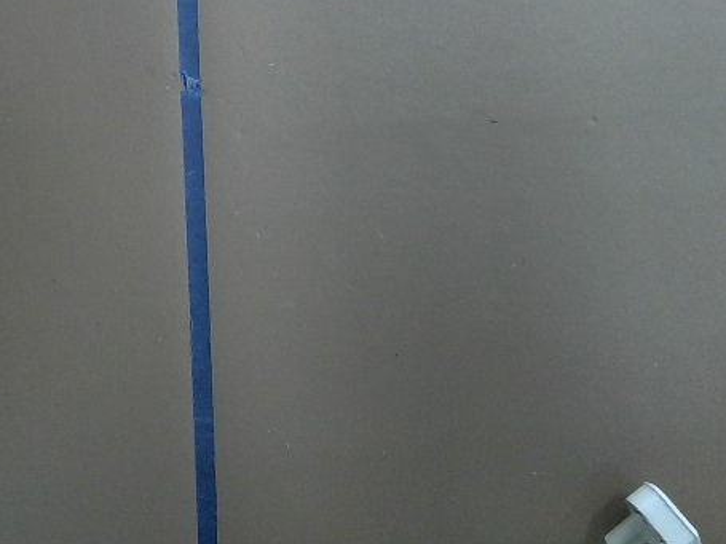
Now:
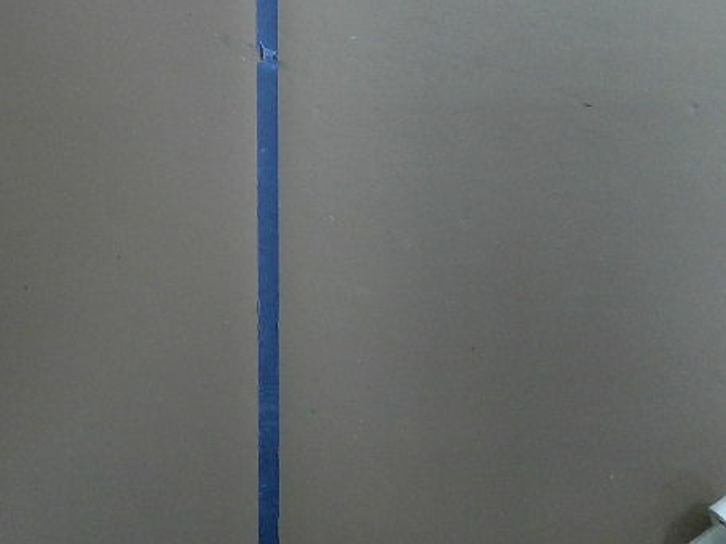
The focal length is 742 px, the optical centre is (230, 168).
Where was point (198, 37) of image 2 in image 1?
[124, 68]
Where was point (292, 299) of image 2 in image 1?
[222, 314]
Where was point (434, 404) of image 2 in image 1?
[362, 410]
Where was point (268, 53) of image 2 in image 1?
[192, 81]
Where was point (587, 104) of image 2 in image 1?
[494, 120]
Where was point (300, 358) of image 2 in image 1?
[232, 370]
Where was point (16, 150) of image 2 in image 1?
out of view
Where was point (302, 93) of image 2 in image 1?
[225, 118]
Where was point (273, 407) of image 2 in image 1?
[208, 419]
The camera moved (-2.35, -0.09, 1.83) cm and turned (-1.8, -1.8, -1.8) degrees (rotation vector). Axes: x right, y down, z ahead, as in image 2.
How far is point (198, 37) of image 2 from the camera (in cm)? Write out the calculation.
Match in image 1: (124, 68)
Lens distortion: small
Corrected for the turn = (124, 68) rotated by (1.8, 1.8, 1.8) degrees = (151, 42)
Shift in x = 151 - 198 = -47 px
Pixels from centre = 151 - 230 = -79 px
Depth = (focal length * move right - pixels from centre * move ahead) / shift = (742 * (-2.35) - (-79) * 1.83) / (-47) = (-1743.7 - (-144.57)) / (-47) = -1599.13 / (-47) = 34.0 cm
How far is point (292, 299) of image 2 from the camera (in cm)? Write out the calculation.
Match in image 1: (222, 314)
Lens distortion: small
Corrected for the turn = (222, 314) rotated by (1.8, 1.8, 1.8) degrees = (241, 290)
Shift in x = 241 - 292 = -51 px
Pixels from centre = 241 - 230 = 11 px
Depth = (focal length * move right - pixels from centre * move ahead) / shift = (742 * (-2.35) - 11 * 1.83) / (-51) = (-1743.7 - 20.13) / (-51) = -1763.83 / (-51) = 34.6 cm
